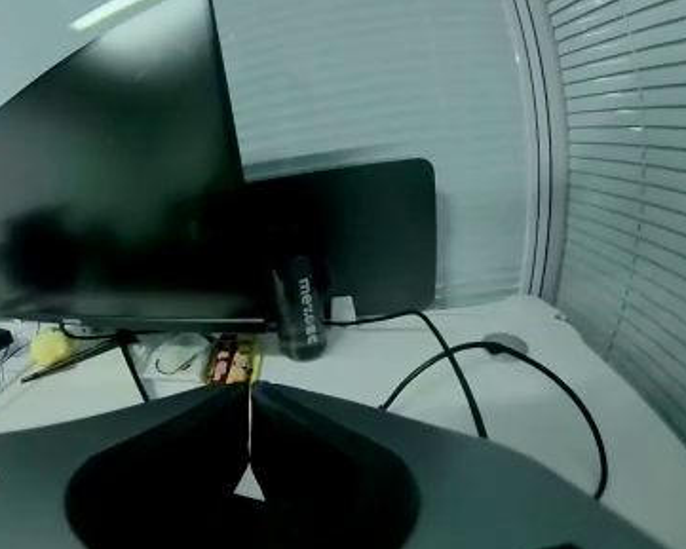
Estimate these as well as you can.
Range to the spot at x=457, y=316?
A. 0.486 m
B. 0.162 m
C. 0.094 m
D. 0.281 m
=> A.
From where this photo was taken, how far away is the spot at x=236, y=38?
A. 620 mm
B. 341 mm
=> B.
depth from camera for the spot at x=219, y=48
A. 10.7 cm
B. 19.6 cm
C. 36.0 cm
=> B.
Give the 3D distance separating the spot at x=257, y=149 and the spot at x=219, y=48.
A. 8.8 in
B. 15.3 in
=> A.
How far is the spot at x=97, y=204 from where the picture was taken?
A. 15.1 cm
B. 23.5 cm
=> B.
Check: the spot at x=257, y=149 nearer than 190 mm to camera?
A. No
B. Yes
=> A.
